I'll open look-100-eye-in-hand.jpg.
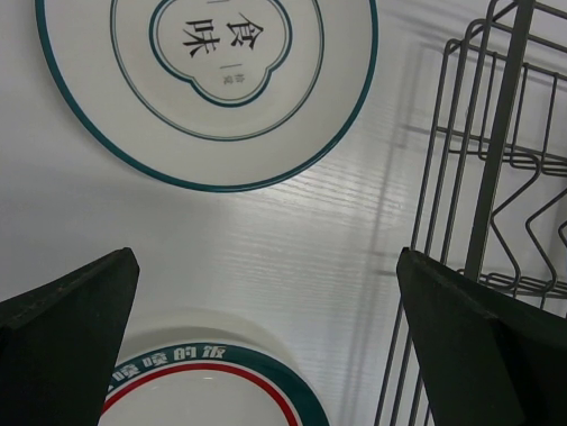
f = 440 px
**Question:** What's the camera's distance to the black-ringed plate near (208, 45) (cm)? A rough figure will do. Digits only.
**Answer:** 27

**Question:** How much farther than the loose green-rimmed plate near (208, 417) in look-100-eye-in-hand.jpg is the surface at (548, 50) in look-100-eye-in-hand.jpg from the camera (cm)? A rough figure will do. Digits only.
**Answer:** 5

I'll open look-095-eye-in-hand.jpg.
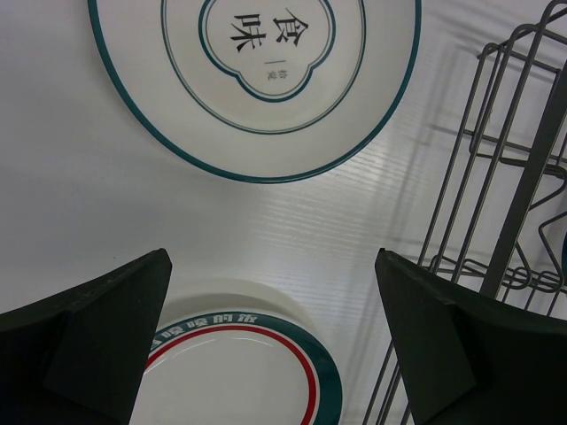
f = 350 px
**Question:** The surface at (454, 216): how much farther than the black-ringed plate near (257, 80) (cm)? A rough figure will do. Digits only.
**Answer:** 5

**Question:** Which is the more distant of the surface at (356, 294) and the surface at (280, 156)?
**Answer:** surface at (356, 294)

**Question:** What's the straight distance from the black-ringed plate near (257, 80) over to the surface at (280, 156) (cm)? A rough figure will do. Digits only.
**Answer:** 5

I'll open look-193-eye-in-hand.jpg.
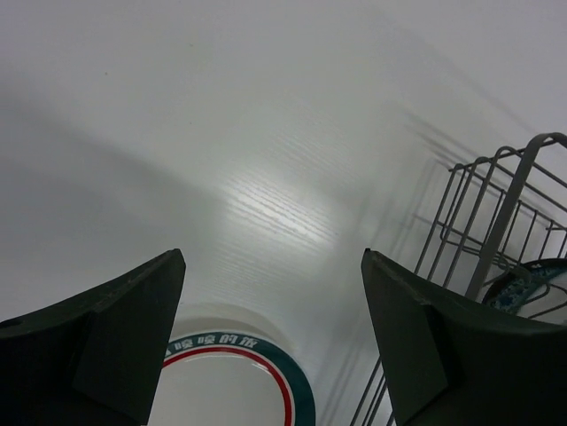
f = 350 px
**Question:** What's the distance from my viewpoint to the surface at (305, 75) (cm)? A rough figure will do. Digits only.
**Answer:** 30

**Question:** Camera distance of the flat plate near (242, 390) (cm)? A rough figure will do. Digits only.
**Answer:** 31

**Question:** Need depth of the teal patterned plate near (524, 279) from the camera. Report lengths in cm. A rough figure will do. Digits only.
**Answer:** 38

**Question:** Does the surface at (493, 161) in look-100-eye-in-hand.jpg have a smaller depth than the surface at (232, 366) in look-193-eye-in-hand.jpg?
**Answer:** Yes.

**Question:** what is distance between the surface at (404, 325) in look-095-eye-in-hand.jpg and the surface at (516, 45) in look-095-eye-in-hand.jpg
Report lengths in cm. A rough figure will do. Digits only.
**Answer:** 27

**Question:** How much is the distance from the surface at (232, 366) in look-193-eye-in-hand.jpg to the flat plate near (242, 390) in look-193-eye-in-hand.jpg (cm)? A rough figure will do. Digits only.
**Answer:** 3

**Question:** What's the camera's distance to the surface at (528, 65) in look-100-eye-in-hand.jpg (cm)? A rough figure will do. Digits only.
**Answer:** 34

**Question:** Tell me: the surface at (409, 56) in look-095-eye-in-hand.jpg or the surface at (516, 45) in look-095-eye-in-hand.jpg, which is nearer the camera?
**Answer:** surface at (409, 56) in look-095-eye-in-hand.jpg

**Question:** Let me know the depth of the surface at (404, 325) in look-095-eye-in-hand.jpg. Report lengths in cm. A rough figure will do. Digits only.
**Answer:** 11

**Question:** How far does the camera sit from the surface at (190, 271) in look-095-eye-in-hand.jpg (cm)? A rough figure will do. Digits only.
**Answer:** 25

